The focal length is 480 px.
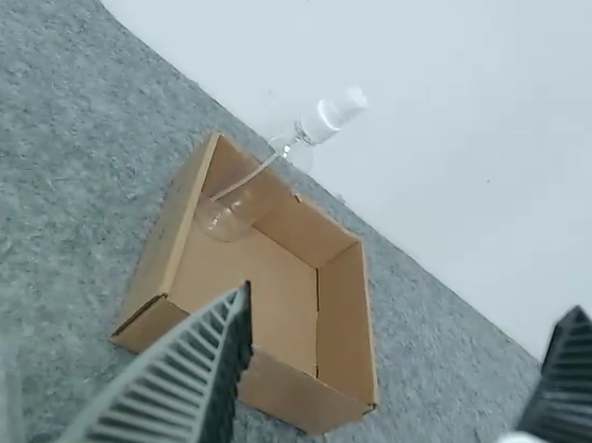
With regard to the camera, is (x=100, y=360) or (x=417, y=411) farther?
(x=417, y=411)

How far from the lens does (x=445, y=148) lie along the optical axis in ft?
1.686

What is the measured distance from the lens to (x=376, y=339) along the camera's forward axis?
0.440 metres

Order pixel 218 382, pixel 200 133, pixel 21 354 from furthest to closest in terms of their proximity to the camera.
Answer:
pixel 200 133, pixel 21 354, pixel 218 382

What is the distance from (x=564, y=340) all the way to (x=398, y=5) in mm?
394

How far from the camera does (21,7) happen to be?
364 millimetres

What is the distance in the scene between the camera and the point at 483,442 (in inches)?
18.75

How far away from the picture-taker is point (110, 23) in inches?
17.12

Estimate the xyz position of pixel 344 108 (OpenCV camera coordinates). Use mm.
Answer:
(30, -68, 293)

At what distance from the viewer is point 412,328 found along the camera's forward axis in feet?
1.656

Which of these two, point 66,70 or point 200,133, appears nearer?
point 66,70

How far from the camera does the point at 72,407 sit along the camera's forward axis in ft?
0.733

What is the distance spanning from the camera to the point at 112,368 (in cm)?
24.7

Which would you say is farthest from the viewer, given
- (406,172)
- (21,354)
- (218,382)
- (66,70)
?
(406,172)

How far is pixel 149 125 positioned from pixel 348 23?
20.1 cm

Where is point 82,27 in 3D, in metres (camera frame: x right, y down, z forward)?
(-0.173, -0.157, 0.401)

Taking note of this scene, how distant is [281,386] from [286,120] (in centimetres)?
30.4

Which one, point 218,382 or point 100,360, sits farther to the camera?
point 100,360

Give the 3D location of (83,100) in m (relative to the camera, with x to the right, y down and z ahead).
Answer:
(-0.152, -0.086, 0.352)

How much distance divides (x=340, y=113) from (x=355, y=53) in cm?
18.8

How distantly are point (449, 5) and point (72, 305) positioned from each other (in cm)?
38.6

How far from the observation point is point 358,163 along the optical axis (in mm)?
529

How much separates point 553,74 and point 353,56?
194 mm
